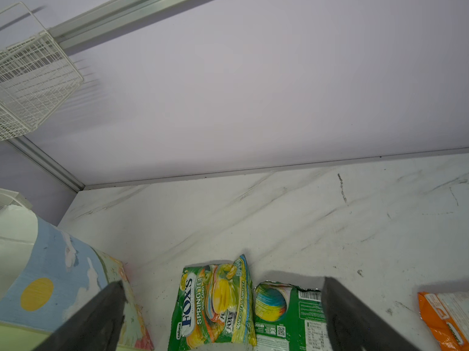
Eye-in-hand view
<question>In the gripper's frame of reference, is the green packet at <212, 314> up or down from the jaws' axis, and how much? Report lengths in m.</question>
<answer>Down 0.263 m.</answer>
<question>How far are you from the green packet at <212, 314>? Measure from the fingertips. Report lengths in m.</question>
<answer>~0.299 m.</answer>
